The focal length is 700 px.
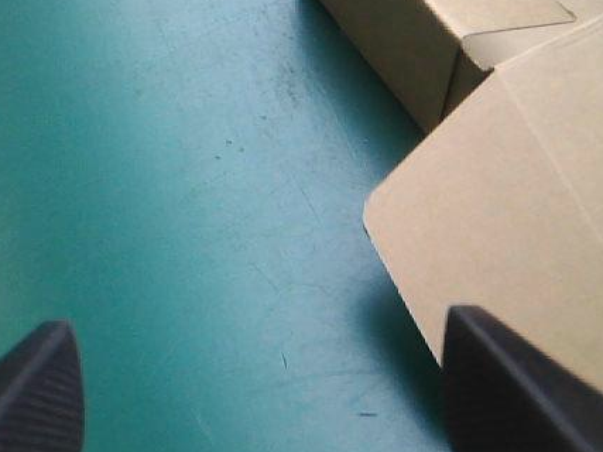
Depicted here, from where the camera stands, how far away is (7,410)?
0.089 metres

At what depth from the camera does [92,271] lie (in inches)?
16.57

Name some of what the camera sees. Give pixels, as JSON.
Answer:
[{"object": "box", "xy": [554, 232]}]

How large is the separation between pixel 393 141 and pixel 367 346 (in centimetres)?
13.6

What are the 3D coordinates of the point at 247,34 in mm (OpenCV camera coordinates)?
(-39, -139, 496)

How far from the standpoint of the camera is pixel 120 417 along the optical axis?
1.262ft

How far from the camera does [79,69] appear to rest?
0.488 meters

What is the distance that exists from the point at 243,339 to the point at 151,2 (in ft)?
0.891

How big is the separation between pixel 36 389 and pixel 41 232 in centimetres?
35.9

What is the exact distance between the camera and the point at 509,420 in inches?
3.77

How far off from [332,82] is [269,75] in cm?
4.4

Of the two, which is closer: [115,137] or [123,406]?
[123,406]

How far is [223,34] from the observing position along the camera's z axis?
0.497 meters

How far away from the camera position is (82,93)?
0.478 metres

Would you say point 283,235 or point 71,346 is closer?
point 71,346

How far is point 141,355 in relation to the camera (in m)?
0.399

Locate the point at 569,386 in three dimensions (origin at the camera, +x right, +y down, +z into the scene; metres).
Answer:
(0.034, 0.020, 0.093)
